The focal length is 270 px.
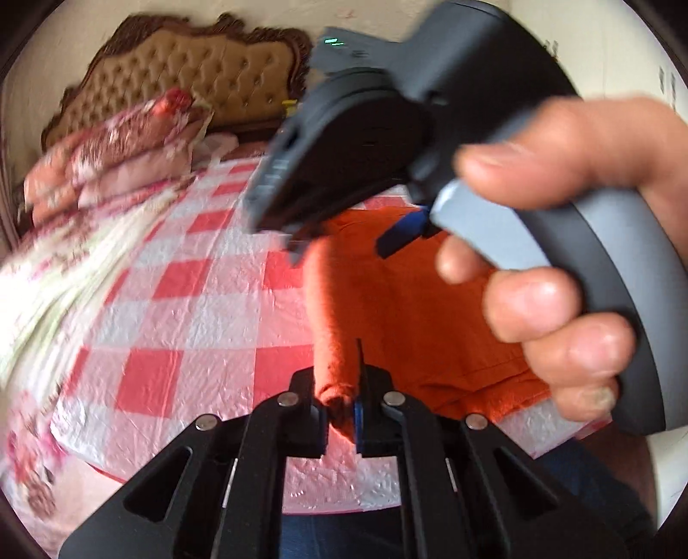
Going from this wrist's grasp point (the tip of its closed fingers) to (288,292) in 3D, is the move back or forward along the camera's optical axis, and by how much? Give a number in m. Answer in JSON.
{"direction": "forward", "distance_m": 0.075}

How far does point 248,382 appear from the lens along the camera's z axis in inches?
5.80

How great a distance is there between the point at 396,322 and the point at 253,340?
0.324ft

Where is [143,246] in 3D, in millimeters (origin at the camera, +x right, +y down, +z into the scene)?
(-250, -45, 261)

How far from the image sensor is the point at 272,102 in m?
1.13

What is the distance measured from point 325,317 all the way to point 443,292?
0.380 ft

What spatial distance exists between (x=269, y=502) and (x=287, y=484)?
8.6 centimetres

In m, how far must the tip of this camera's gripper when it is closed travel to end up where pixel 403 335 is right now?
0.06

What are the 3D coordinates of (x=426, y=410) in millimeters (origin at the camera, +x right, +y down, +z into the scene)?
(26, 39, 73)

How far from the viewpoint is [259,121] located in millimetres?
1185

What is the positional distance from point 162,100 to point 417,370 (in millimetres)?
1117

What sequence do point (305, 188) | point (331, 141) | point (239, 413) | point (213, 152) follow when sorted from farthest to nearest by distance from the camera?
point (213, 152) > point (239, 413) > point (305, 188) > point (331, 141)

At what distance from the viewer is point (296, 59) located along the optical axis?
3.275 ft

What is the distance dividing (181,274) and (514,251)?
258 millimetres

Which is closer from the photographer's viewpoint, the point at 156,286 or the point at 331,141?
the point at 331,141

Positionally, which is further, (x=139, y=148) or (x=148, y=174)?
(x=148, y=174)

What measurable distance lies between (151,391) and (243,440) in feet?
0.43

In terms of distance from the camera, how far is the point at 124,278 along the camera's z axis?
21.6 cm

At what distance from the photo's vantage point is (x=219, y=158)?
982 mm

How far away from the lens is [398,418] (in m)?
0.07

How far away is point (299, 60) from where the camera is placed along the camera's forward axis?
100.6cm

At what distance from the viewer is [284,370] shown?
0.507 ft

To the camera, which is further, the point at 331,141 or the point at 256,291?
the point at 256,291

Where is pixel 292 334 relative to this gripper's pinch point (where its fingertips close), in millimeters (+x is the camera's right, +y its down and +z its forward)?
(-34, 0, 44)

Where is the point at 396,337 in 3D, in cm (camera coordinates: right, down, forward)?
(3.5, 3.6, 17.2)

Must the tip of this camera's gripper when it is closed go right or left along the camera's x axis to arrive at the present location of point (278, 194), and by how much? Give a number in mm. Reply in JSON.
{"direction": "left", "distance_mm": 24}

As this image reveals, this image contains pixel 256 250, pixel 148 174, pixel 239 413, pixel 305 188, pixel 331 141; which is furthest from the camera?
pixel 148 174
